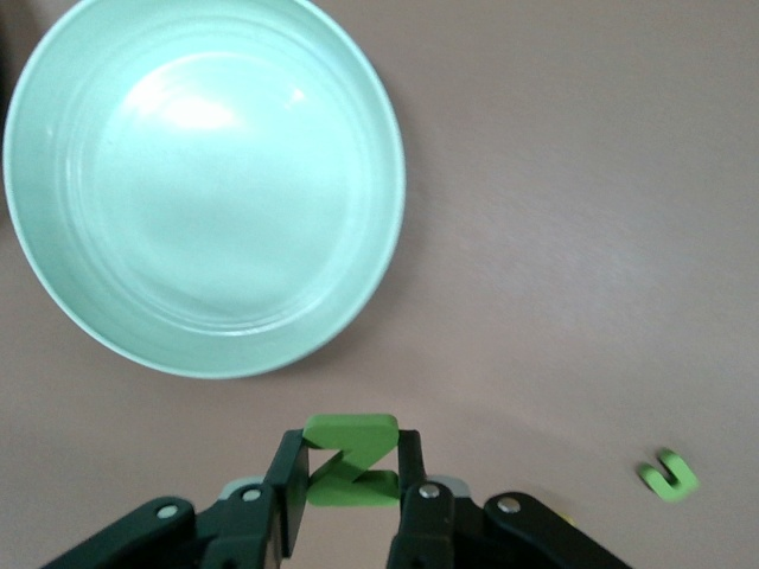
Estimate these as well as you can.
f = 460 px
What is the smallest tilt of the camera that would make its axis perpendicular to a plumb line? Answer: 82 degrees
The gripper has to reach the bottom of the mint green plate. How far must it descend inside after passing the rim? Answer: 2.3 centimetres
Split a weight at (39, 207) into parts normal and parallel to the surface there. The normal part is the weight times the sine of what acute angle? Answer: 42 degrees
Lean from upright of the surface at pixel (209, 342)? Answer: 55 degrees
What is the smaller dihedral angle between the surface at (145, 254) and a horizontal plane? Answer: 3 degrees
